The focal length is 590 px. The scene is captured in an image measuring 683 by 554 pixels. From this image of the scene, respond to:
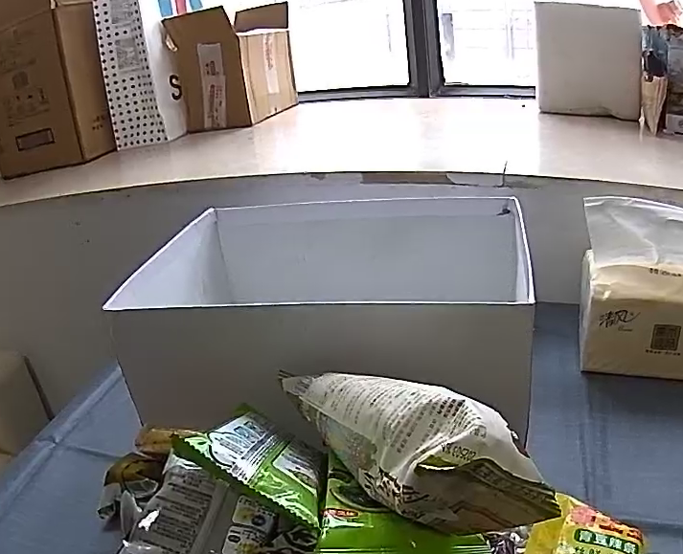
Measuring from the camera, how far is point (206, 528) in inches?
11.37

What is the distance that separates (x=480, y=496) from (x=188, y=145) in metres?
0.777

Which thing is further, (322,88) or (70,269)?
(322,88)

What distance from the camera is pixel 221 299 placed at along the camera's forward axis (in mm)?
585

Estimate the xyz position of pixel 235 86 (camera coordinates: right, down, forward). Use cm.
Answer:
(-17.5, -32.1, 93.5)

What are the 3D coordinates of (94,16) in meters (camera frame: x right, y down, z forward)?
(-0.413, -0.460, 0.874)

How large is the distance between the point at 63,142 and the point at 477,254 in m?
0.747

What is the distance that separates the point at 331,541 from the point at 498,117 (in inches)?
28.91

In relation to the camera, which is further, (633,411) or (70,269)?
(70,269)

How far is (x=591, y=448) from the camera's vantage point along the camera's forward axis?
0.373 m

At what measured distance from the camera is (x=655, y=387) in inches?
16.77

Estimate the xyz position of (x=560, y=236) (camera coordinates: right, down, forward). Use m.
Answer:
(0.213, -0.045, 0.551)

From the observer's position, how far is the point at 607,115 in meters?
0.821

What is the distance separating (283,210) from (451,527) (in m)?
0.377

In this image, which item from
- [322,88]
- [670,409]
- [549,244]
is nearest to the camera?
[670,409]

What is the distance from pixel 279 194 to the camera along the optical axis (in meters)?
0.631

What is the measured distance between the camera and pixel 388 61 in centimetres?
110.5

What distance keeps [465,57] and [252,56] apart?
15.61 inches

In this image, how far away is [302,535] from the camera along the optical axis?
0.885 feet

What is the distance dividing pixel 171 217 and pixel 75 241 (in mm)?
174

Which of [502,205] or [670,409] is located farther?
[502,205]

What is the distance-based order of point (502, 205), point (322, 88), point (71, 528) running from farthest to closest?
point (322, 88) → point (502, 205) → point (71, 528)

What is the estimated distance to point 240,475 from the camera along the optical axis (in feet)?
0.827
